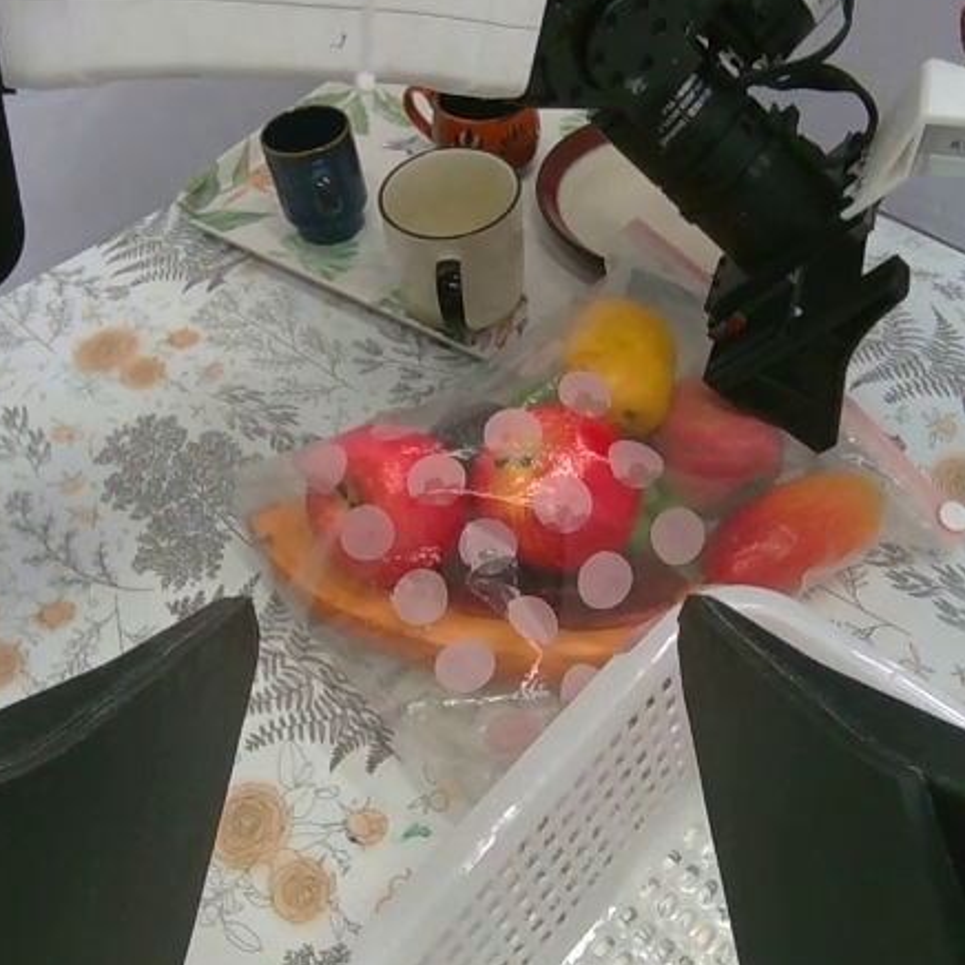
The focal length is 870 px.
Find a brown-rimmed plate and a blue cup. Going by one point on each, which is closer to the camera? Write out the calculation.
Brown-rimmed plate: pixel (592, 191), depth ≈ 64.7 cm
Blue cup: pixel (310, 153), depth ≈ 58.2 cm
Compare the depths: 58.2 < 64.7
Answer: blue cup
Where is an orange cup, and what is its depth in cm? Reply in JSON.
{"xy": [503, 129], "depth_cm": 62.6}
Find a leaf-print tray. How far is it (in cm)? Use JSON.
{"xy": [229, 198], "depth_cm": 70.2}
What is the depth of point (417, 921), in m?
0.28
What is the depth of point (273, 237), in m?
0.66
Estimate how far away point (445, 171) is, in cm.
55.9
